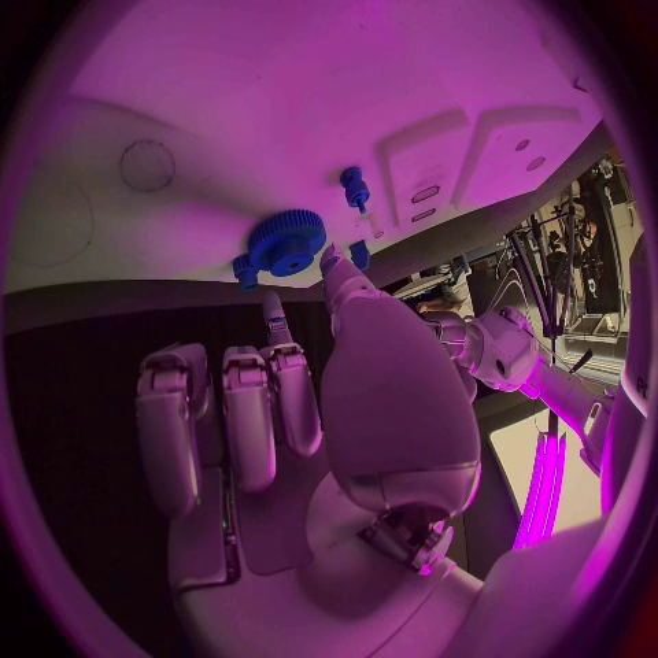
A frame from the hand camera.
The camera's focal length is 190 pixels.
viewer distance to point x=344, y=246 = 19.7 cm
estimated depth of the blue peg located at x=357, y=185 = 9.2 cm
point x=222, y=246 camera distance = 11.7 cm
